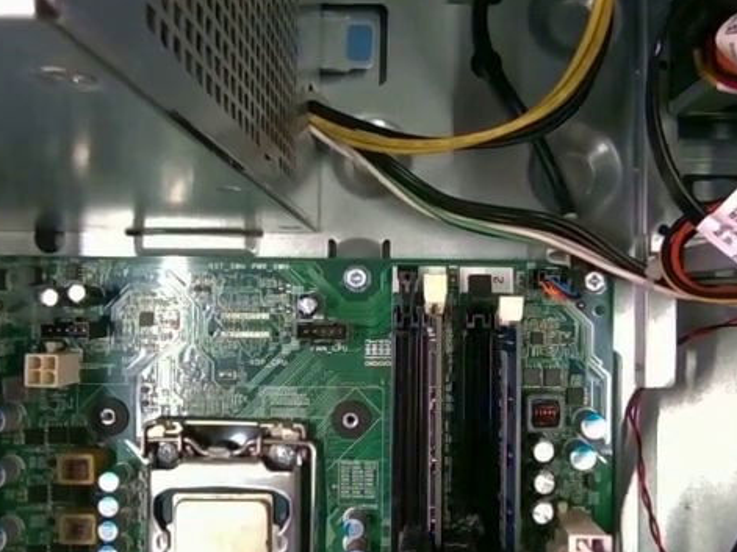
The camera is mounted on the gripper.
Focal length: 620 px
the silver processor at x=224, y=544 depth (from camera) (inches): 7.2
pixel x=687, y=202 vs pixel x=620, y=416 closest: pixel x=687, y=202
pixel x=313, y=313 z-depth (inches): 7.5
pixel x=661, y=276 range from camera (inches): 6.7
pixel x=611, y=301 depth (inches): 7.3
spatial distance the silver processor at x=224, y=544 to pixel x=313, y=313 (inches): 2.9
